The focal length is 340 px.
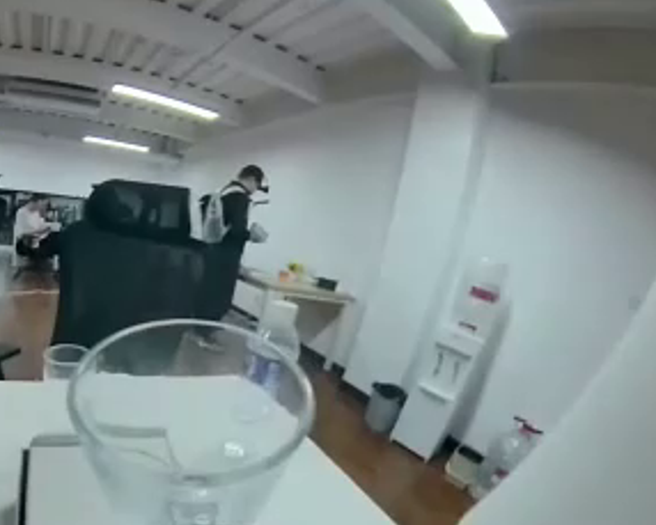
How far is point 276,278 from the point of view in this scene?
10.097ft

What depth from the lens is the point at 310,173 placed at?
12.702 ft

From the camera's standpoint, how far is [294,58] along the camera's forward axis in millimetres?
3588

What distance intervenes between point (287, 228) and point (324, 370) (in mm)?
1608

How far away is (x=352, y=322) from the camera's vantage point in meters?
3.203

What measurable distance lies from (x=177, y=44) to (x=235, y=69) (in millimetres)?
1104

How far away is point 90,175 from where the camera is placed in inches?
188.22

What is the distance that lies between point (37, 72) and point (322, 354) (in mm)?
4613

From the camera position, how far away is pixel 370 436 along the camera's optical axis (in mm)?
2229

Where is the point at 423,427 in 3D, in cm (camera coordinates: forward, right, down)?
(218.5, 67.6, 102.8)

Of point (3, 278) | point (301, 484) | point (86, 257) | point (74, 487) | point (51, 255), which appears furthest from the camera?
point (51, 255)

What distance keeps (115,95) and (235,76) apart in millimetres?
1863

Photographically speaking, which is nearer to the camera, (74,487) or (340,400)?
(74,487)

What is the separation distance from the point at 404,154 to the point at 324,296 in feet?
4.575

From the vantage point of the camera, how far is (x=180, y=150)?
18.244ft

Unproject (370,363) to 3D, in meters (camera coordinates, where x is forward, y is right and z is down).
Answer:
(2.799, 0.363, 0.785)

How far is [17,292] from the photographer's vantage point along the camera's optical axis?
2.747 meters

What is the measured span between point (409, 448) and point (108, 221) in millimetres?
2234

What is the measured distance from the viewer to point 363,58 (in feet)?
11.690

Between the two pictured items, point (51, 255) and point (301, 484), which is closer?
point (301, 484)

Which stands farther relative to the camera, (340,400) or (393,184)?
(393,184)

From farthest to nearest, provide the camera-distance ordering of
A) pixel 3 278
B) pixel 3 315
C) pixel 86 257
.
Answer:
pixel 3 278
pixel 3 315
pixel 86 257

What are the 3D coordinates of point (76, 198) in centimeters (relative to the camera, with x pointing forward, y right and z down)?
(450.5, -367.8, -122.0)
